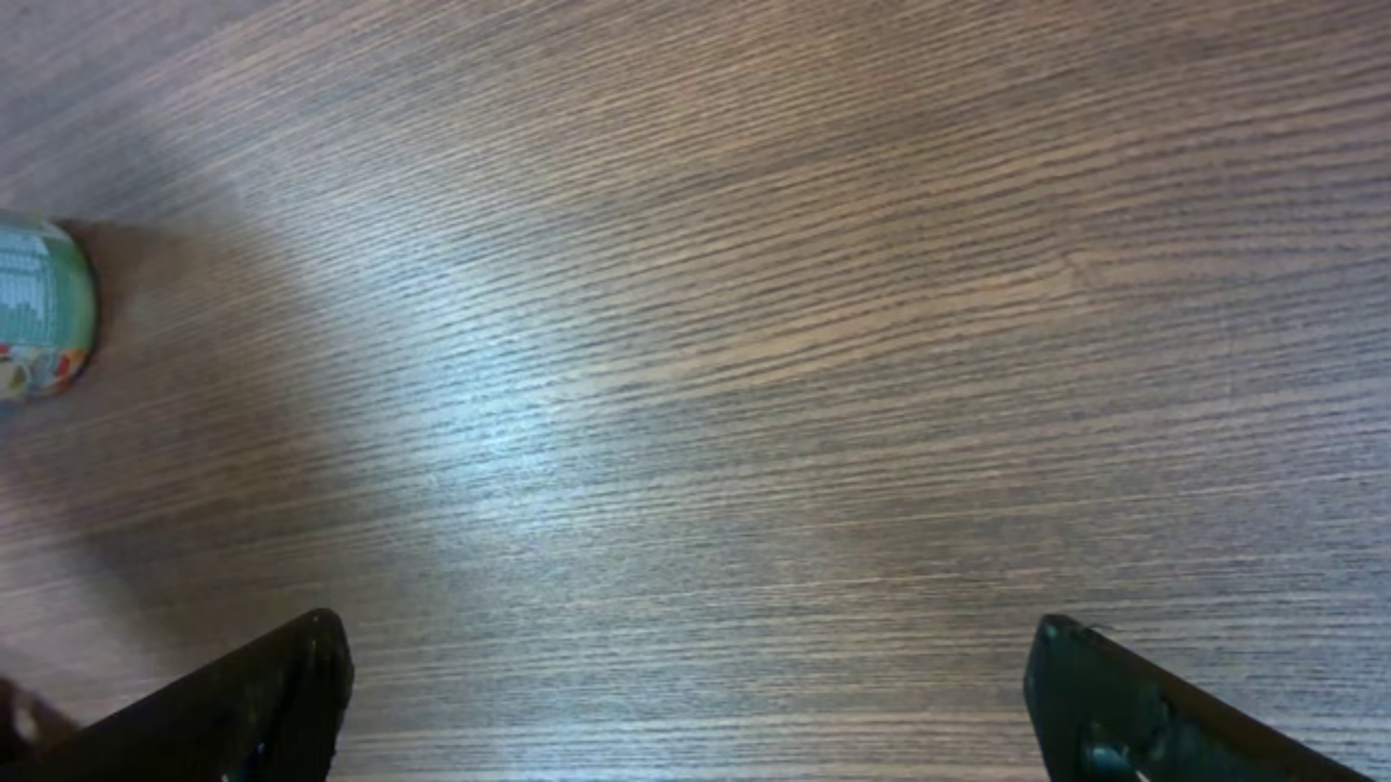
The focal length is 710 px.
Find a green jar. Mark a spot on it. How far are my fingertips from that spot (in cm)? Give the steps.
Where the fingertips would meet: at (687, 648), depth: about 9.5 cm
Green jar: at (46, 274), depth: about 23.1 cm
Forward = object depth - fingertip depth = 23.1 - 9.5 = 13.6 cm
Right of the fingertips: about -21.3 cm
Down from the fingertips: about -7.3 cm
Straight-line distance = sqrt(forward^2 + right^2 + down^2) = sqrt(13.6^2 + (-21.3)^2 + (-7.3)^2) = 26.3 cm
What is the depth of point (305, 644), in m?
0.085
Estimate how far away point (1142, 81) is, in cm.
15.4
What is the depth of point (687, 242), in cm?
18.5
